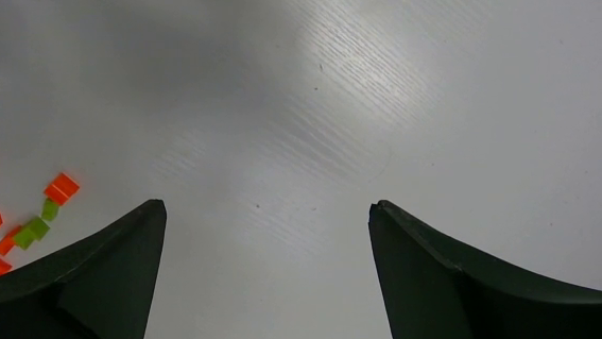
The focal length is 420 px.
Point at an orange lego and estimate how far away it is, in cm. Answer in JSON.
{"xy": [62, 189], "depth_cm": 28.7}
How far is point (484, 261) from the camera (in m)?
0.089
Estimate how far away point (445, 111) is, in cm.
28.0
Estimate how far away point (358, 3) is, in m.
0.253
